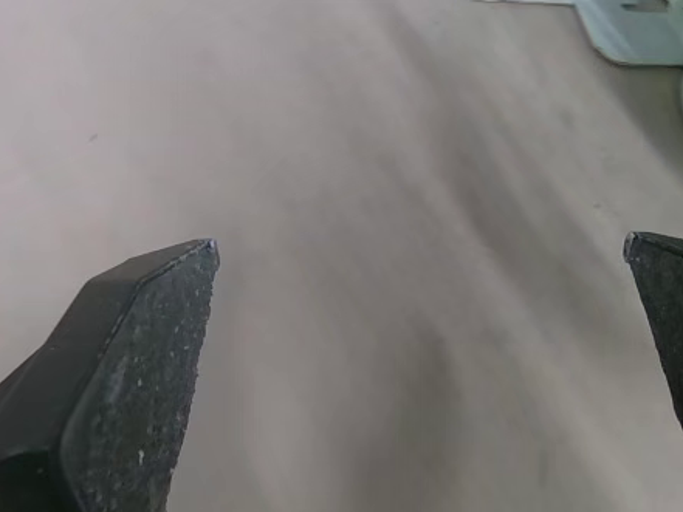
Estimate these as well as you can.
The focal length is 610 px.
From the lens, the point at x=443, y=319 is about 0.125 meters away.
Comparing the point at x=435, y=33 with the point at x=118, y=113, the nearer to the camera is the point at x=118, y=113.
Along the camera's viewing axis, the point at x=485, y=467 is 0.115 meters out.
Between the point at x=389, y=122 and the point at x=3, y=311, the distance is 0.085 meters.
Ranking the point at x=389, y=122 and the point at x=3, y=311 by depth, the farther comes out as the point at x=389, y=122.
